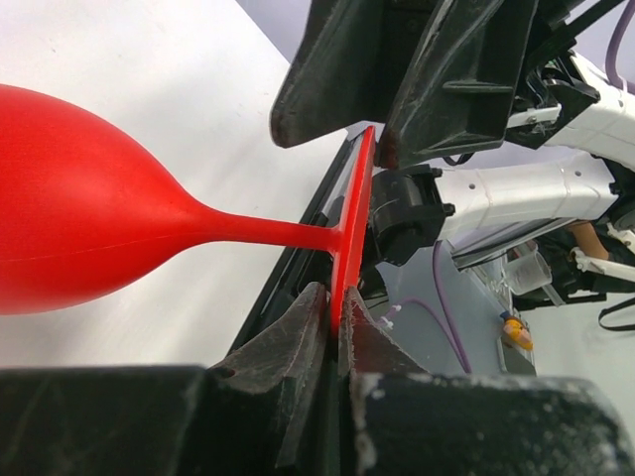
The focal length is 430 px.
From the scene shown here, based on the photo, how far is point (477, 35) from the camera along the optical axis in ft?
0.531

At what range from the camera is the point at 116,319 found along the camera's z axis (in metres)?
0.310

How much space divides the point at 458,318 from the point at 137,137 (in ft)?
1.780

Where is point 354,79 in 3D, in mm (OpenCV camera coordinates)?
(17, -69, 188)

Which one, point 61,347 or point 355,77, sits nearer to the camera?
point 355,77

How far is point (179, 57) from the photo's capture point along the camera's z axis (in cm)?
48.9

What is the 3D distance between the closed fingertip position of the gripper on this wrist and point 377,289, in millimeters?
416

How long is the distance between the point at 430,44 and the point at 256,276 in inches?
12.46

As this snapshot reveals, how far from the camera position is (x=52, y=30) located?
0.385 metres

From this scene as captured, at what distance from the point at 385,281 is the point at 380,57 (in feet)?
1.350

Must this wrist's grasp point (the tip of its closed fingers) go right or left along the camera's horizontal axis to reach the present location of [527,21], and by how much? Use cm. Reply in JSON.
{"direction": "right", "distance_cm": 7.5}

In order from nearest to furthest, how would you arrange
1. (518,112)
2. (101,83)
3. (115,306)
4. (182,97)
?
(518,112), (115,306), (101,83), (182,97)

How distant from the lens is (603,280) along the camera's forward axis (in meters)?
1.312

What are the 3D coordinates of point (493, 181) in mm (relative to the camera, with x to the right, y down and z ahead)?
(180, -57, 428)

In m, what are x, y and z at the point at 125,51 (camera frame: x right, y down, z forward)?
(-0.187, -0.183, 0.436)

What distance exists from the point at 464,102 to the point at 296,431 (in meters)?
0.151

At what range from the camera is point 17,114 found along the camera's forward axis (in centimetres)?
13.8

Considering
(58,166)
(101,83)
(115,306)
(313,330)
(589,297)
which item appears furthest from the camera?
(589,297)

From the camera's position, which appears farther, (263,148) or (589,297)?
(589,297)

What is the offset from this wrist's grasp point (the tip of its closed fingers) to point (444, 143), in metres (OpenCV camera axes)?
(0.042, -0.055, 0.014)

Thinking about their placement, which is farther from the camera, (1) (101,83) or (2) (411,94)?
(1) (101,83)

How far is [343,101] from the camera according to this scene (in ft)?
0.606

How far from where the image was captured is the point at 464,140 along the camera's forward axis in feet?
0.559

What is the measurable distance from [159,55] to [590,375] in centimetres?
268.1

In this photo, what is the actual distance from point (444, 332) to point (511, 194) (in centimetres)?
28.8

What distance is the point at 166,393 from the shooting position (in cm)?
3.4

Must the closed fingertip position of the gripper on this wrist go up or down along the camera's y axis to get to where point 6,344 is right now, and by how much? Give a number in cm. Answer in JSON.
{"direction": "down", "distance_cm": 4.4}
